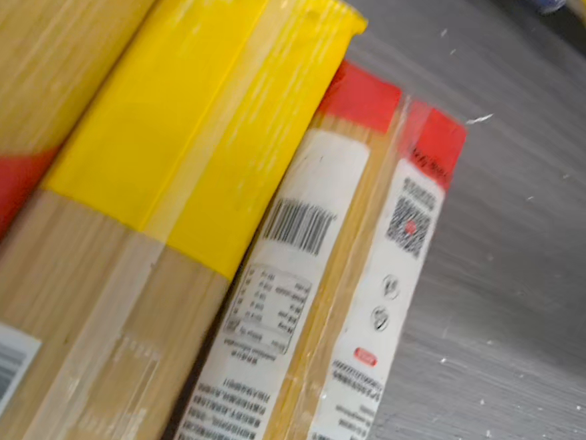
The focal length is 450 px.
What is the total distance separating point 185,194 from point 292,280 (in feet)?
0.17

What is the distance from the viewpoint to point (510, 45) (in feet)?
1.03

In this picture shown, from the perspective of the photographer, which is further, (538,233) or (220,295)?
(538,233)

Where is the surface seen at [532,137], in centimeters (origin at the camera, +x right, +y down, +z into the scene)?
(16.9, -5.4, 30.5)

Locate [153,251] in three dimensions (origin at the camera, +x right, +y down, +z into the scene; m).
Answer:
(-0.052, 0.012, 0.177)

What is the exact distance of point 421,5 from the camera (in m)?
0.29

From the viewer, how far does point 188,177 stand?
188 millimetres

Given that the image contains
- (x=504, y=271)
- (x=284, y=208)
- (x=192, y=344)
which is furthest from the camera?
(x=504, y=271)

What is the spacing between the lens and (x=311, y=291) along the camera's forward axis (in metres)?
0.19

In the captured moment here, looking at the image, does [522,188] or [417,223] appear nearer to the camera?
[417,223]

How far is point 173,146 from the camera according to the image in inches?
7.45

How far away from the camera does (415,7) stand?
29.0 centimetres

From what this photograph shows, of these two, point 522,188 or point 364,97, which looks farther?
point 522,188

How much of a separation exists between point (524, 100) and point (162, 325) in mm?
278

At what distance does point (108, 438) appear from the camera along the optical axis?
0.521ft

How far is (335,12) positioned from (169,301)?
0.15 metres

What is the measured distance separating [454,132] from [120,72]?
0.17 m

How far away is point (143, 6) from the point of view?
20.4 centimetres

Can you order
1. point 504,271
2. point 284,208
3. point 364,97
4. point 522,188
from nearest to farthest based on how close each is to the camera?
1. point 284,208
2. point 364,97
3. point 504,271
4. point 522,188

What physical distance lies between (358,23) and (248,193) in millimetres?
107

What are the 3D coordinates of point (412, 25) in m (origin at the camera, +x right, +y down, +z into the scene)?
(0.076, -0.112, 0.286)

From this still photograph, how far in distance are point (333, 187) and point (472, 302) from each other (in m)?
0.12

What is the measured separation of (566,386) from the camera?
0.27m
